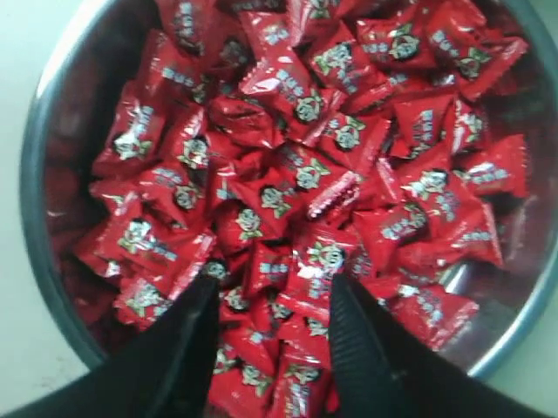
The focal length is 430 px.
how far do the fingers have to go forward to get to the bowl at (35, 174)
About 63 millimeters

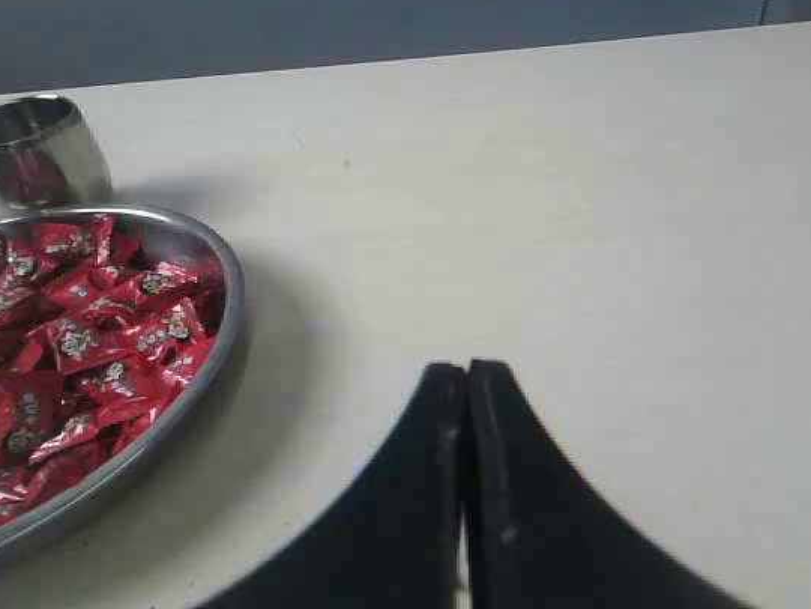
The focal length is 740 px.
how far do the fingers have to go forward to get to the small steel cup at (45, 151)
About 319 millimeters

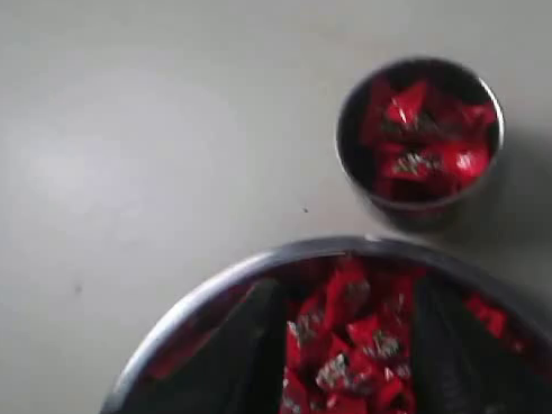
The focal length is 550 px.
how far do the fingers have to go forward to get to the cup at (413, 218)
About 103 millimeters

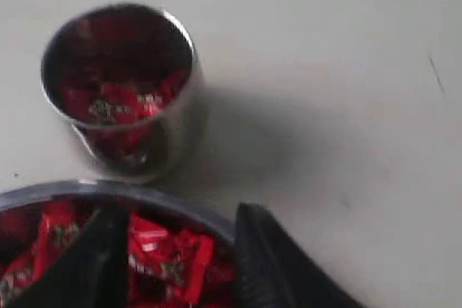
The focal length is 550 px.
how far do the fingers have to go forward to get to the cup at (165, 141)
About 117 millimeters

